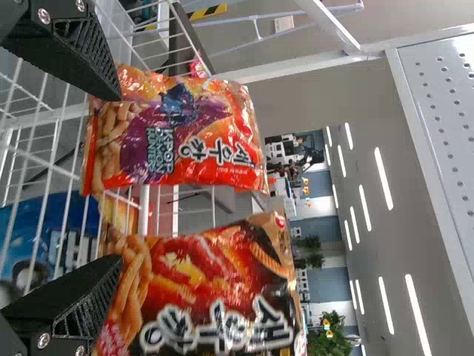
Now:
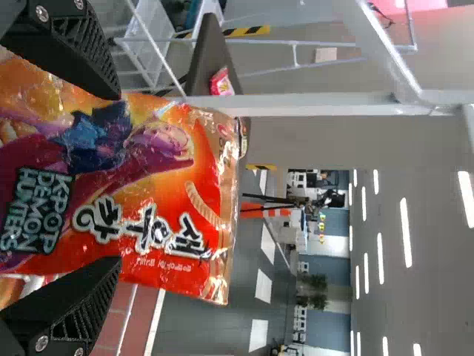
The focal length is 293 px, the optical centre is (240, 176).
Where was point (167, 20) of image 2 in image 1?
[125, 12]
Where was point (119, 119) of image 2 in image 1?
[184, 93]
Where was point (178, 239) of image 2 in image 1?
[237, 155]
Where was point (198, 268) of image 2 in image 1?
[250, 172]
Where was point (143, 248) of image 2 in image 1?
[220, 163]
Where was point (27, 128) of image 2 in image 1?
[144, 105]
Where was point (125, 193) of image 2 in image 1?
[204, 133]
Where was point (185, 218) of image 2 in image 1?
[237, 144]
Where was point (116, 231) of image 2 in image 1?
[204, 154]
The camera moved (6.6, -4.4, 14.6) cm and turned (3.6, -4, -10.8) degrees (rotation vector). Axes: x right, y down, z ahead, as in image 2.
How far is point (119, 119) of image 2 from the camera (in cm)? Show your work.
Match in image 1: (184, 93)
Lens distortion: small
Corrected for the turn = (184, 93) rotated by (-3.6, 4, 10.8) degrees = (220, 106)
Shift in x = 220 - 119 = 101 px
Pixels from centre = 220 - 240 = -20 px
Depth = (focal length × move right - pixels from centre × move ahead) / shift = (293 × 6.6 - (-20) × 14.6) / 101 = (1933.8 - (-292)) / 101 = 2225.8 / 101 = 22.0 cm
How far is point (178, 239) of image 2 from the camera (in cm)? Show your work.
Match in image 1: (237, 155)
Lens distortion: small
Corrected for the turn = (237, 155) rotated by (-3.6, 4, 10.8) degrees = (260, 175)
Shift in x = 260 - 178 = 82 px
Pixels from centre = 260 - 240 = 20 px
Depth = (focal length × move right - pixels from centre × move ahead) / shift = (293 × 6.6 - 20 × 14.6) / 82 = (1933.8 - 292) / 82 = 1641.8 / 82 = 20.0 cm
